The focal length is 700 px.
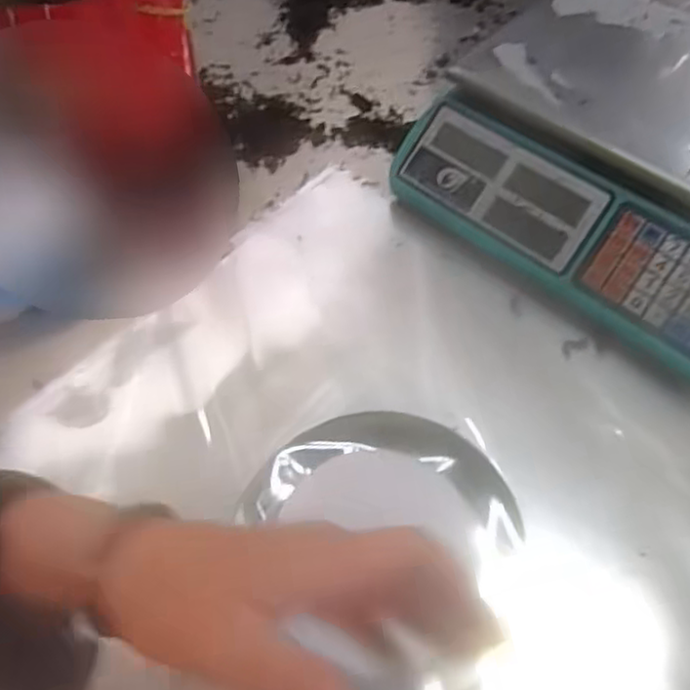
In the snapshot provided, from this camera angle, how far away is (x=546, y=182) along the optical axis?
556 millimetres

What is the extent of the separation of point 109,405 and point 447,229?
310mm

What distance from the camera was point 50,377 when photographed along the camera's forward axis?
0.561m

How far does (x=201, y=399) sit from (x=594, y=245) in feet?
1.125

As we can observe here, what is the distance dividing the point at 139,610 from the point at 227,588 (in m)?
0.031

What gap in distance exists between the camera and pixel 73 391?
564 mm

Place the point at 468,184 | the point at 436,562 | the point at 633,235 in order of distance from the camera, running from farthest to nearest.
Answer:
the point at 468,184 → the point at 633,235 → the point at 436,562

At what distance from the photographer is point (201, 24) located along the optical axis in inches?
31.45

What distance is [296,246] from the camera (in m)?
0.622

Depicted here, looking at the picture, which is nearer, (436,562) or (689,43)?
(436,562)

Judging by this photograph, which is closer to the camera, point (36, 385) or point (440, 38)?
point (36, 385)

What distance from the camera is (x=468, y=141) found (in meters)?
0.590

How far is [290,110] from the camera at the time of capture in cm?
72.2

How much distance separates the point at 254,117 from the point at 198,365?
0.959ft

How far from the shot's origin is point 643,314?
52.6cm

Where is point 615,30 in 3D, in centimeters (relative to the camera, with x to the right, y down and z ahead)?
(25.1, -29.0, 59.9)

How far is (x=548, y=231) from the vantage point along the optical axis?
557 mm

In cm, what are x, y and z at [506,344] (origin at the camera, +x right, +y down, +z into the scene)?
(13.4, -0.3, 57.5)

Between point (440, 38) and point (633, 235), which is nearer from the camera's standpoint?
point (633, 235)

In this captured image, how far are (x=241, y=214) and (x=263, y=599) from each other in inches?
17.65

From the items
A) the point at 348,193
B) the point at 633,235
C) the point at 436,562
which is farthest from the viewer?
the point at 348,193

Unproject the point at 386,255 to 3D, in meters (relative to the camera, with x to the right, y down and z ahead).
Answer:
(0.038, -0.081, 0.609)

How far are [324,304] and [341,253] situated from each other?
0.049 meters
